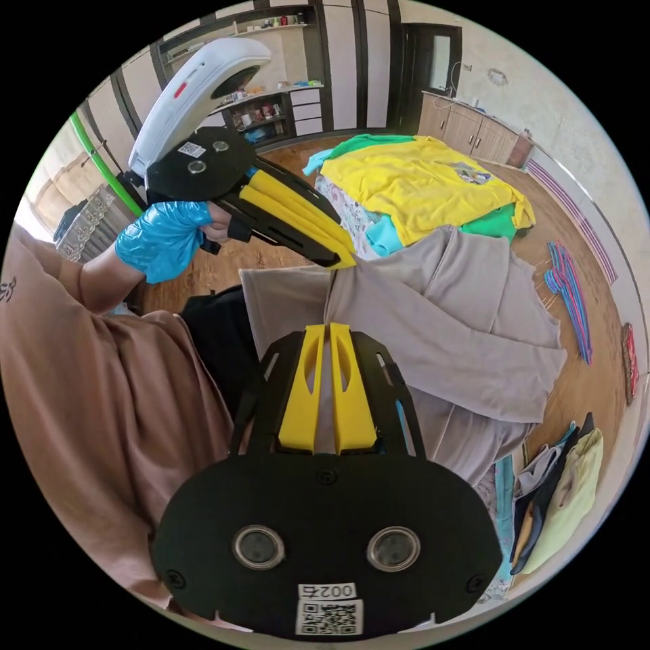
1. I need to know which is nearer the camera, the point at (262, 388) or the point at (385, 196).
point at (262, 388)
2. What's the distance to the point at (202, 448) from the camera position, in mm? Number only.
138
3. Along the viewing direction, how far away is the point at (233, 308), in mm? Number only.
252
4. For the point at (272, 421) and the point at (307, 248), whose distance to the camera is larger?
point at (307, 248)
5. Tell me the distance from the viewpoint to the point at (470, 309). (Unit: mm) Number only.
351
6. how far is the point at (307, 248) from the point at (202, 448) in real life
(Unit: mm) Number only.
207
